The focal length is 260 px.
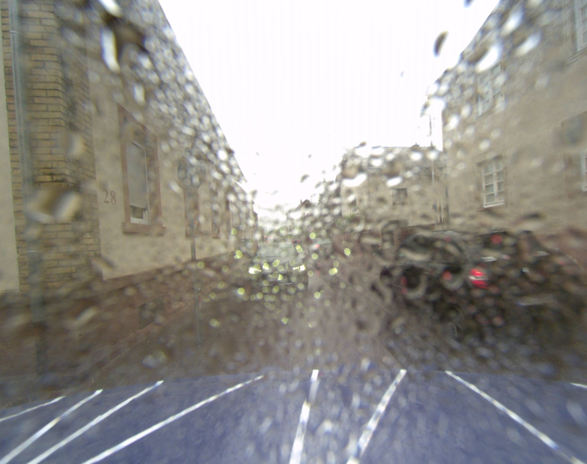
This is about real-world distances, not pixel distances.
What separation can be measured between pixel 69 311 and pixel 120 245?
138cm

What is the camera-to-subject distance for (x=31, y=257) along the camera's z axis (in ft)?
10.2

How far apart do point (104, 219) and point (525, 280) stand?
5401mm

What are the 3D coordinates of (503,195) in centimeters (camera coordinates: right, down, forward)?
(633, -110, 727)

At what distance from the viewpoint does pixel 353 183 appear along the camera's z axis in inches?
940

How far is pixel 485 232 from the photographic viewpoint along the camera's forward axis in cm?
778

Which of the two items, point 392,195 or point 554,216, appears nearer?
point 554,216

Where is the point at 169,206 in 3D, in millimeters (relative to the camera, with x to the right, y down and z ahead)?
(-2816, -588, 6357)

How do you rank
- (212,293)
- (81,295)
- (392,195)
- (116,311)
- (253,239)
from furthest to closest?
(253,239)
(392,195)
(212,293)
(116,311)
(81,295)

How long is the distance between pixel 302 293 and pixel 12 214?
607 centimetres

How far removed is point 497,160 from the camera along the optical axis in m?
7.21

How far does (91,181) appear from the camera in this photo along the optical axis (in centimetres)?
385

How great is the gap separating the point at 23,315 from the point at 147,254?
2.22 m

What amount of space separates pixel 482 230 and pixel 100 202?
9694mm

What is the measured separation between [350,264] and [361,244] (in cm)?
592

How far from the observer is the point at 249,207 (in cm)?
2774

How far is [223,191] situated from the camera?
12896 mm

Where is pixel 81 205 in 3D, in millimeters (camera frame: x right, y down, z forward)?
(-2626, -321, 3530)

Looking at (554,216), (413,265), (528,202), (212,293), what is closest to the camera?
(413,265)

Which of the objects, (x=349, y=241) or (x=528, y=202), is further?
(x=349, y=241)

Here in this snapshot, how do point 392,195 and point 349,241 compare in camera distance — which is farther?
point 349,241

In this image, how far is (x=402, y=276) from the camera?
15.5 feet

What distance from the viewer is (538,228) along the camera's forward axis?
5960mm
